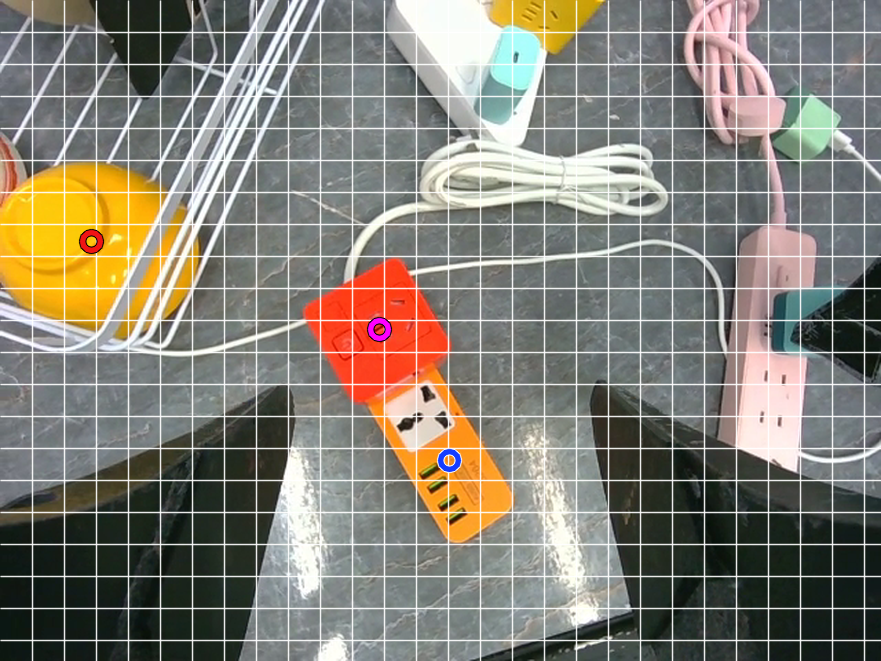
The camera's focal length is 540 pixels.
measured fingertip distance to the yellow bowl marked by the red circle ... 0.241 metres
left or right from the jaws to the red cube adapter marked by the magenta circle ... Left
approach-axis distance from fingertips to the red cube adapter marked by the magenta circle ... 0.098 metres
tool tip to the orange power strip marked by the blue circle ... 0.190 metres
